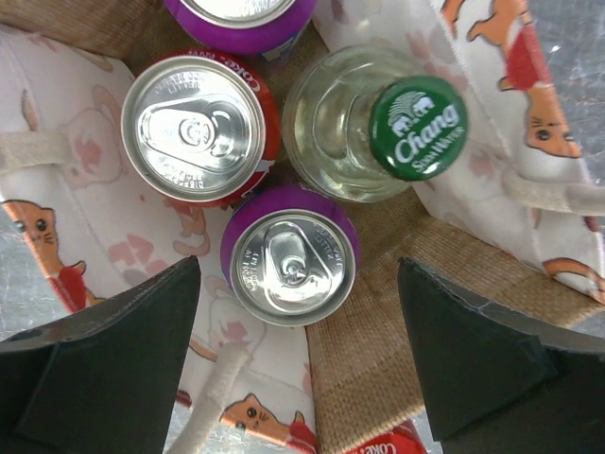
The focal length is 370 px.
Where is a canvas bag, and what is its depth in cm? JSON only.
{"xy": [366, 390], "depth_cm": 15.4}
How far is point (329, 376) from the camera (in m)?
0.172
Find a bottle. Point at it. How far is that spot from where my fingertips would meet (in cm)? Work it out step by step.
Where the fingertips would meet: pixel (297, 270), depth ~ 14.9 cm
Bottle: pixel (372, 125), depth ~ 9.2 cm
Forward = object depth - fingertip depth = 9.2 - 14.9 = -5.7 cm
Right of the fingertips ~ 1.9 cm
Down from the fingertips ~ -4.2 cm
Straight-line distance = sqrt(forward**2 + right**2 + down**2) = sqrt((-5.7)**2 + 1.9**2 + (-4.2)**2) = 7.3 cm
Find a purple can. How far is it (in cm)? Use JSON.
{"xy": [263, 28], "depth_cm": 13.4}
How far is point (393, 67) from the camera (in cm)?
12.9
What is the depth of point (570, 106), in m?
0.265
